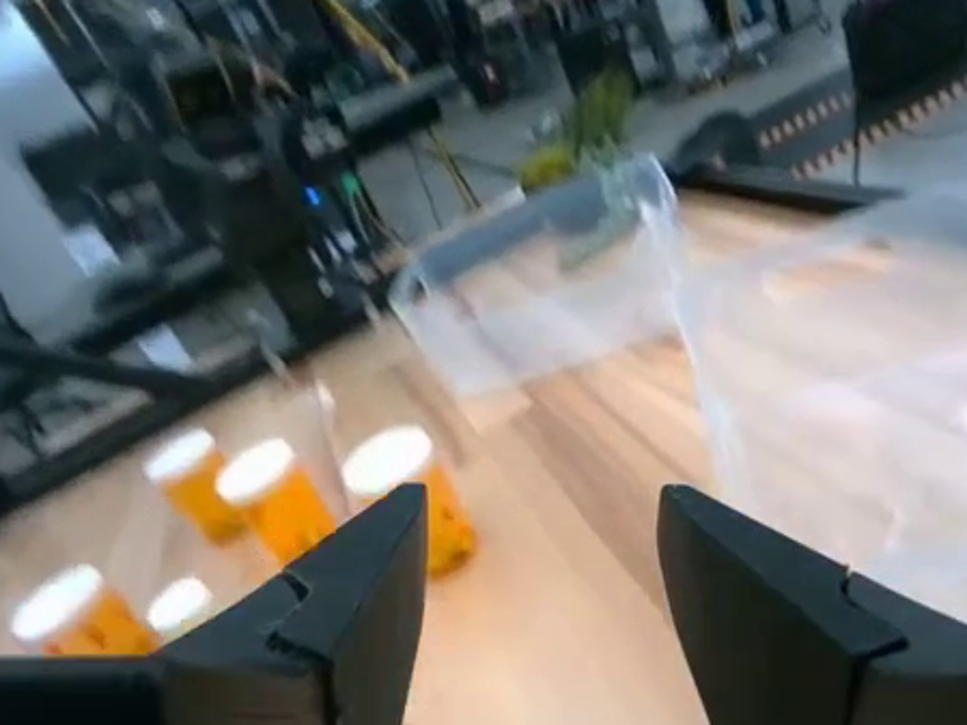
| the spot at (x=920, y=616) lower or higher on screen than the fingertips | Lower. |
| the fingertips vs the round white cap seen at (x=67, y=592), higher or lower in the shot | Higher. |
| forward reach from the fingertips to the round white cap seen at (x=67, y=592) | 197mm. |
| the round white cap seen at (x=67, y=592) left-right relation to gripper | Left. |
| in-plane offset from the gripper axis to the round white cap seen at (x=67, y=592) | 226mm left / 163mm down. |
